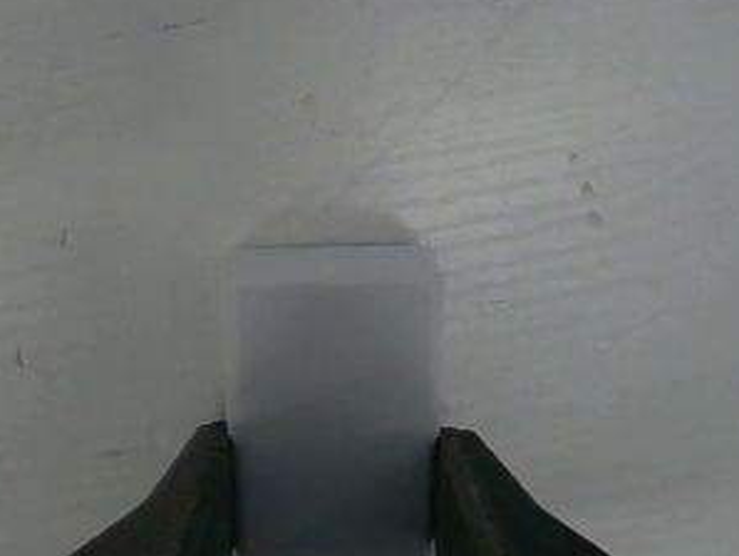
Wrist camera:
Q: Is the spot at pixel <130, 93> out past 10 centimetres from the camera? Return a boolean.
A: True
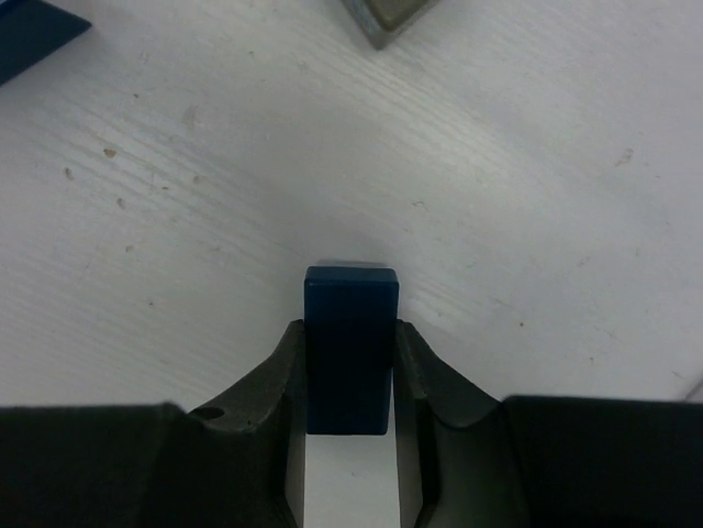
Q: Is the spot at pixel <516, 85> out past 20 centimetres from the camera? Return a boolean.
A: False
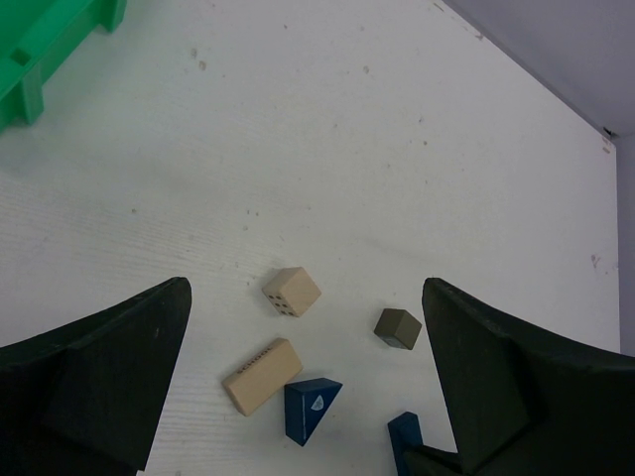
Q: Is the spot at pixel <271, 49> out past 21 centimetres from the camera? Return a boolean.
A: True
